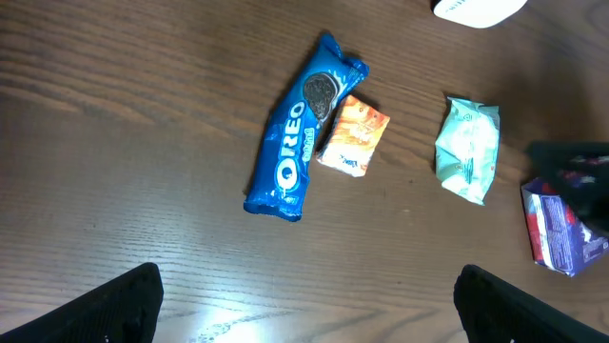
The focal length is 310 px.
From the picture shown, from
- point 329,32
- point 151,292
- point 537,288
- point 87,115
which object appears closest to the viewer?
point 151,292

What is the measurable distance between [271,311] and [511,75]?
42.4 cm

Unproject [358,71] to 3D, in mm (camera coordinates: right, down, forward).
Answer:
(52, -103, 318)

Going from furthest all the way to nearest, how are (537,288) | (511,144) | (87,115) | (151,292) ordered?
(537,288) → (511,144) → (87,115) → (151,292)

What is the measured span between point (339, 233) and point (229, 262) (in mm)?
125

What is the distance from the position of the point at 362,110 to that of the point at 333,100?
0.104 ft

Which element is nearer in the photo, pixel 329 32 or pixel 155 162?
pixel 155 162

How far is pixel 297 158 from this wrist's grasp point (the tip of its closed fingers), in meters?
0.21

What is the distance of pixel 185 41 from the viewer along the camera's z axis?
294 mm

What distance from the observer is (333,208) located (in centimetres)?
35.2

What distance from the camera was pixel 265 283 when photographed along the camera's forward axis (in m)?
0.34

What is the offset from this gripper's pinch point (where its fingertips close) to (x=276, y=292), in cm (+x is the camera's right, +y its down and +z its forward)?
(-3.4, 10.0, 24.6)

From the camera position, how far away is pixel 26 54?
260mm

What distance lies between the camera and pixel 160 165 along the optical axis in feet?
0.97

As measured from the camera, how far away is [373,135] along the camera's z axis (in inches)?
12.65

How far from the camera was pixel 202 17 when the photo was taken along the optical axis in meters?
0.30

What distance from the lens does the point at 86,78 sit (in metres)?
0.27

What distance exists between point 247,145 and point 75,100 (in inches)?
6.18

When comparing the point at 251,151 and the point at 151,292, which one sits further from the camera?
the point at 251,151

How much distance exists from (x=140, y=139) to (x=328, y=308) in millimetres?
273

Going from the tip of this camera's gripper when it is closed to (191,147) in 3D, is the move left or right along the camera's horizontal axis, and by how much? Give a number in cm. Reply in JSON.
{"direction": "left", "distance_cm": 11.3}

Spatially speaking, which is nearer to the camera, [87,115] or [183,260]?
[87,115]

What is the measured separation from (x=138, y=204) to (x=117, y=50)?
0.467 feet

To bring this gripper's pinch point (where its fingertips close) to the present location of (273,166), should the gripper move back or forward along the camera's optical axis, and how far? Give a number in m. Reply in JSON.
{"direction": "forward", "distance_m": 0.206}

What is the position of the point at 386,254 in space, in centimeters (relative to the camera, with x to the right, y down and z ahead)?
(9.6, 10.1, 37.6)

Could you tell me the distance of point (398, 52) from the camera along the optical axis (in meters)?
0.36

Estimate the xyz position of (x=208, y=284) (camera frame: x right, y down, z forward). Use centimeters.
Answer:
(-10.3, 11.6, 32.0)
